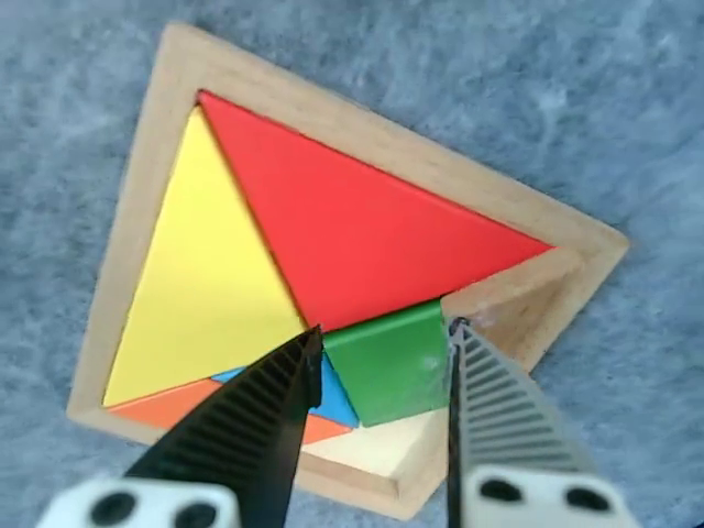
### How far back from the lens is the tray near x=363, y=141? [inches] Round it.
4

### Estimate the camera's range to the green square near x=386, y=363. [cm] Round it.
14

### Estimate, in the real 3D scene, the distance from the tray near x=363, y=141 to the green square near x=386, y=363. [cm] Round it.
7

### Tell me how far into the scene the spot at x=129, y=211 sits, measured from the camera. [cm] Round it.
12

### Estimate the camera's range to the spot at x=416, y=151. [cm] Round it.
11

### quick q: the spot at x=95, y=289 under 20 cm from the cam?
yes

